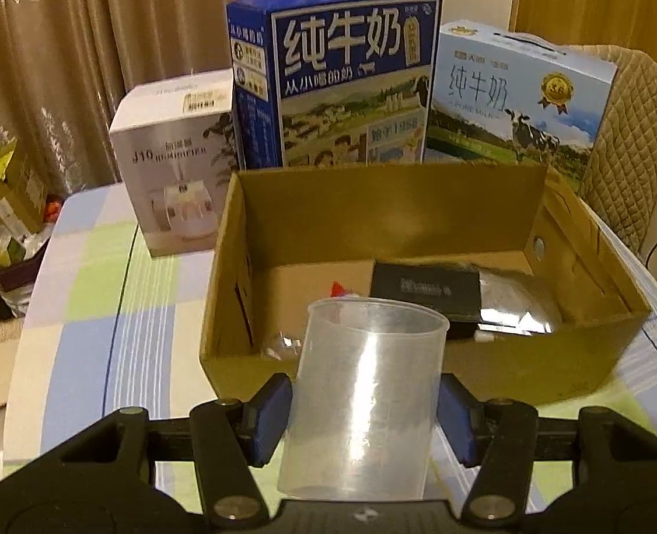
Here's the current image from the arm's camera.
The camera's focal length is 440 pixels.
Find the depth of the desk @ column 85, row 281. I need it in cm. roughly 48.9 cm
Am I right that the black box @ column 426, row 290 is closer to the camera than the surface at column 275, row 318, or not? yes
between the surface at column 590, row 107 and the surface at column 470, row 301 which is further from camera the surface at column 590, row 107
Checking: how far is the surface at column 39, row 367 from my camera right now, in cm? roughly 39.7 cm
What is the distance between the camera and the surface at column 462, row 300, in cm? roughly 28.8 cm
Along the viewing direction, how far away is the surface at column 399, row 473, in cm? roughly 12.1 cm
distance from camera to the surface at column 13, row 87, in cm? roughly 112.7 cm
distance from the black box @ column 426, row 290 to the desk @ column 85, row 281, in cm? roughly 42.2 cm
